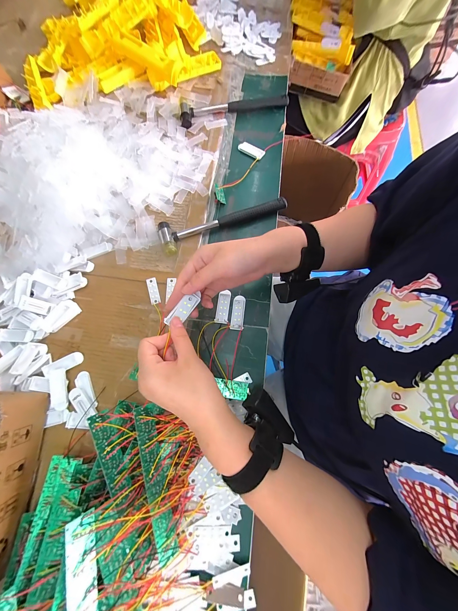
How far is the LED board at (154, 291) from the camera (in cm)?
37.9
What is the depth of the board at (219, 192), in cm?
42.2
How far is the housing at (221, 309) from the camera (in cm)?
36.8
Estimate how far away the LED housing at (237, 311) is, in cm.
36.2
